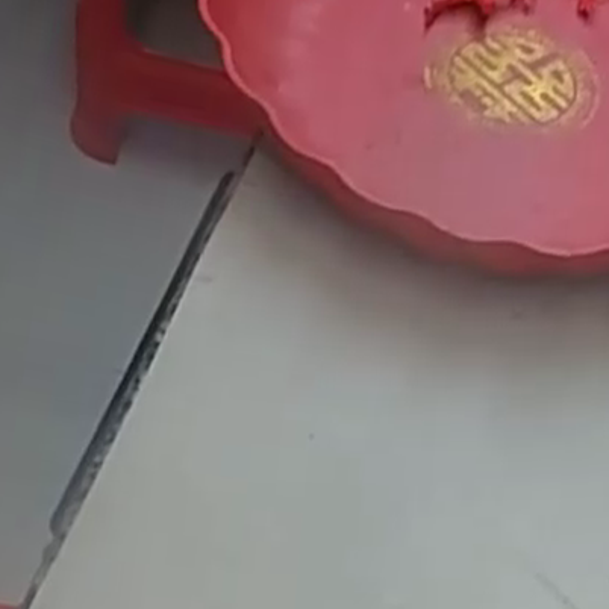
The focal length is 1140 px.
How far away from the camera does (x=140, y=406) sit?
370 mm

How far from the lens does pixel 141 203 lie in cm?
139.2

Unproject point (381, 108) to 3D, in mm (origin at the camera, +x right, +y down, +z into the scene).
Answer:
(29, -74, 435)

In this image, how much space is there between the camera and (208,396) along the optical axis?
37.3cm

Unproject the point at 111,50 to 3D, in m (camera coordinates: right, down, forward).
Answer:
(-0.210, -0.278, 1.302)

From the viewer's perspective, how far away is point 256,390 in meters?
0.38

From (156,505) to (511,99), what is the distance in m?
0.21

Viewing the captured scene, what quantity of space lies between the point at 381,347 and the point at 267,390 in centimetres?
4.0

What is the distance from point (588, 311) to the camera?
15.57 inches

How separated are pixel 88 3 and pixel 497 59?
0.96 metres

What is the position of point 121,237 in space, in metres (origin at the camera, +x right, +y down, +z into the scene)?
(-0.224, -0.082, 1.452)

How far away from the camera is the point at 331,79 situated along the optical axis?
0.45m

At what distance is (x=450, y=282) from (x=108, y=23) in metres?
1.00

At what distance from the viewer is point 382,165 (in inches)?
16.83

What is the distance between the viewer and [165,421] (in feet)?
1.21

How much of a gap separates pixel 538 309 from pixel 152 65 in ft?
3.04

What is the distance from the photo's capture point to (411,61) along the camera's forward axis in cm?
45.3
